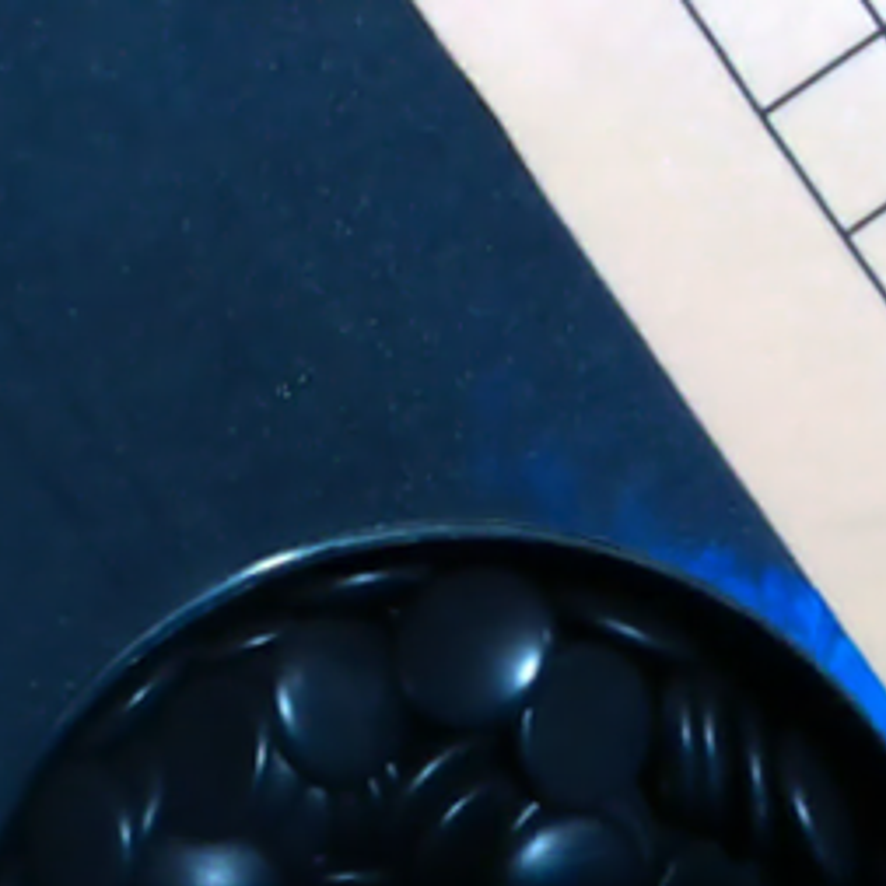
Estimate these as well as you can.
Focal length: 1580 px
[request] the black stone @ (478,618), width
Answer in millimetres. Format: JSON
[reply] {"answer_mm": 19}
